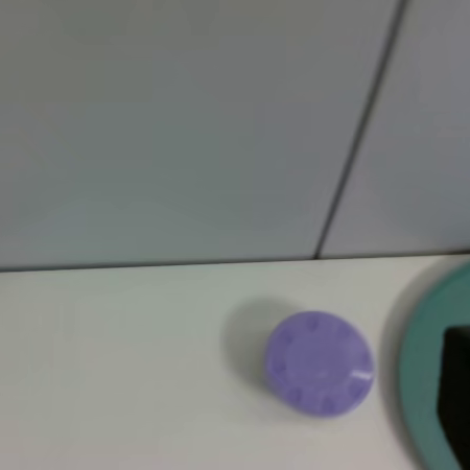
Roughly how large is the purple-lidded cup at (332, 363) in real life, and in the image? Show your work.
Actual size: about 7.2 cm
Edges: (265, 363), (373, 363)
Size in the image = 373 - 265 = 108 px
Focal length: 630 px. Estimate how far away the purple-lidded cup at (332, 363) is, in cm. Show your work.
Distance from the camera = focal length * actual size / size in the image = 630 * 7.2 / 108 = 42.0 cm
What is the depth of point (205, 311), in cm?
50.9
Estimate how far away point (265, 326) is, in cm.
50.2
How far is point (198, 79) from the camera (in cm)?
30.2
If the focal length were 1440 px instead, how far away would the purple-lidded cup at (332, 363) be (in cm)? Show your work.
Distance from the camera = focal length * actual size / size in the image = 1440 * 7.2 / 108 = 96.0 cm
